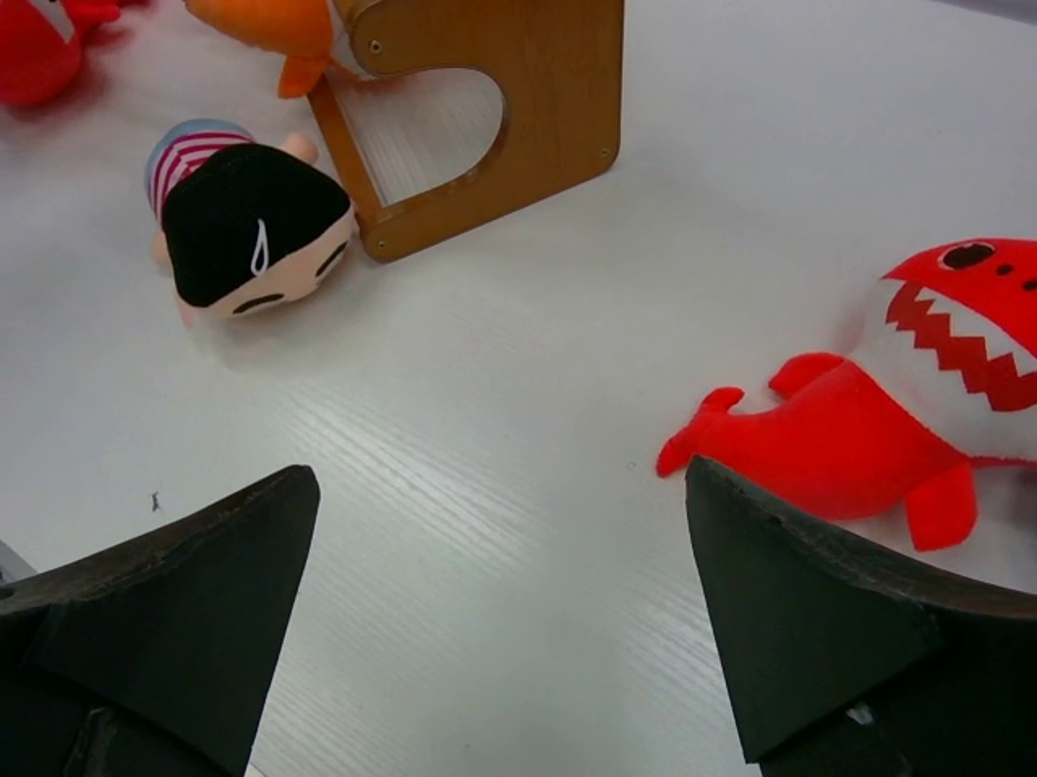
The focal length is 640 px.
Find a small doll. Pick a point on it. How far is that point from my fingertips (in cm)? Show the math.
Where the fingertips would meet: at (499, 476), depth ≈ 14.9 cm
Small doll: at (253, 222), depth ≈ 36.4 cm
Ahead = object depth - fingertip depth = 36.4 - 14.9 = 21.5 cm
Right of the fingertips ≈ -14.8 cm
Down from the fingertips ≈ -11.7 cm
Distance = √(ahead² + right² + down²) = √(21.5² + (-14.8)² + (-11.7)²) = 28.6 cm
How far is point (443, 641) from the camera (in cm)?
33.9
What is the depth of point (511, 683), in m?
0.326
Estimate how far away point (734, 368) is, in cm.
38.6
